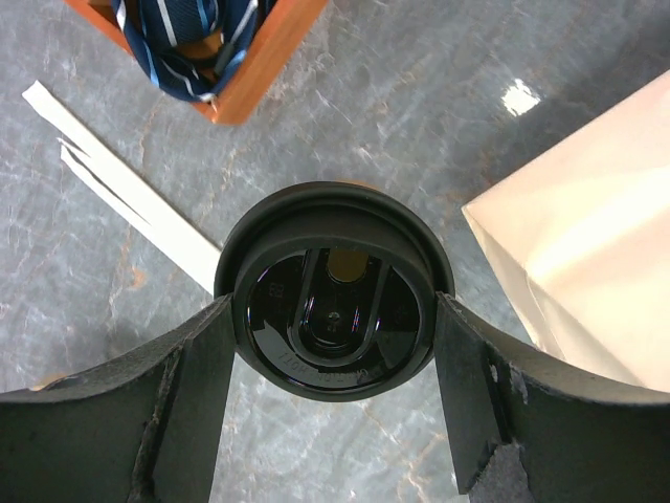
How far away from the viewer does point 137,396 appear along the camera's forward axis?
7.5 centimetres

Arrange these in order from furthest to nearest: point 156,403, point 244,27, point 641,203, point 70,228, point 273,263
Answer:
1. point 70,228
2. point 641,203
3. point 244,27
4. point 273,263
5. point 156,403

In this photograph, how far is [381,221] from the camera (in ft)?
0.455

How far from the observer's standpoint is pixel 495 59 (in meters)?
0.238

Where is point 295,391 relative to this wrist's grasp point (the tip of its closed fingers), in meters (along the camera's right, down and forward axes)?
(-0.015, 0.033, 0.004)

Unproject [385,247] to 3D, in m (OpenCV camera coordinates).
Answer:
(0.014, -0.002, 0.129)

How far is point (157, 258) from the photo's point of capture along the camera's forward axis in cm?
30.1

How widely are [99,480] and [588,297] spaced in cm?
25.9

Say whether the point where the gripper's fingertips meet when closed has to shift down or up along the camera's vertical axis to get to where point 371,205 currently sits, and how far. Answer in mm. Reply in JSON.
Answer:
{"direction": "up", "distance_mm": 34}

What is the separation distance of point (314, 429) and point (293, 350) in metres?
0.213

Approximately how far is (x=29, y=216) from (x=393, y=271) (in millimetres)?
303

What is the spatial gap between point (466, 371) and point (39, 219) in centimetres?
32.8

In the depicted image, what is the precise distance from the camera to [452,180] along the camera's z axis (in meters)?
0.261

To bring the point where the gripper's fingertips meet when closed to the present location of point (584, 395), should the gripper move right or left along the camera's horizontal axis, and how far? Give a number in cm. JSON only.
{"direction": "right", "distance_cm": 3.8}

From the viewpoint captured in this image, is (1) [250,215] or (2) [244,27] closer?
(1) [250,215]

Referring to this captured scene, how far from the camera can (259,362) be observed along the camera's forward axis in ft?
0.476

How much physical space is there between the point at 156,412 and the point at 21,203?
305 millimetres

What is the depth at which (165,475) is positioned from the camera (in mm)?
86

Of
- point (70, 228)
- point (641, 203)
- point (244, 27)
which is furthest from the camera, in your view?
point (70, 228)

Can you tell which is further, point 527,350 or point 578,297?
point 578,297

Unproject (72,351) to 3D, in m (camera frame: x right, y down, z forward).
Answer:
(-0.222, 0.082, 0.336)

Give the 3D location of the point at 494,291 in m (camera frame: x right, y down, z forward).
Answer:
(0.104, 0.026, 0.279)

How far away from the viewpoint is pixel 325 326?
0.146 meters

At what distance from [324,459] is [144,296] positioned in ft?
0.641

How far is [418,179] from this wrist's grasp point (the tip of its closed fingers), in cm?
14.1

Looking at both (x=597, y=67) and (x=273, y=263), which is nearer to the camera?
(x=273, y=263)

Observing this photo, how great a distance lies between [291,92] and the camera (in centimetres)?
25.6
